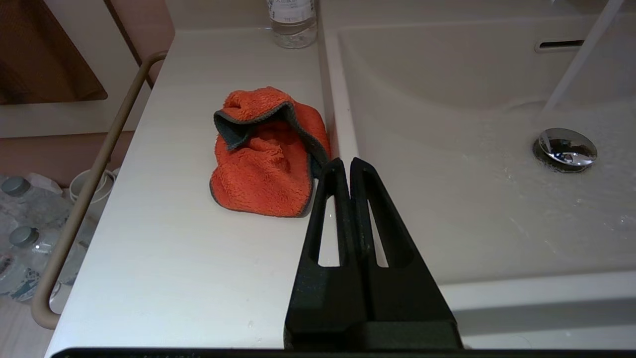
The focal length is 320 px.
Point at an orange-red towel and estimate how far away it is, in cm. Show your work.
Pixel: (272, 153)
Edge pixels: (267, 215), (274, 88)
Size in the image = √((274 - 267)² + (215 - 88)²) = 127 px
Physical size ≈ 11.1 cm
Distance from the camera = focal length · physical size / size in the image = 320 · 11.1 / 127 = 28.0 cm
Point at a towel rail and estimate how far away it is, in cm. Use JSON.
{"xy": [47, 318], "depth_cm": 26.4}
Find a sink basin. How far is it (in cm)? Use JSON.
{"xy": [522, 227], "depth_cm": 34.3}
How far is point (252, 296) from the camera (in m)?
0.247
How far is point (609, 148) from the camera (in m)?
0.414
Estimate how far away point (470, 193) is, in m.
0.368
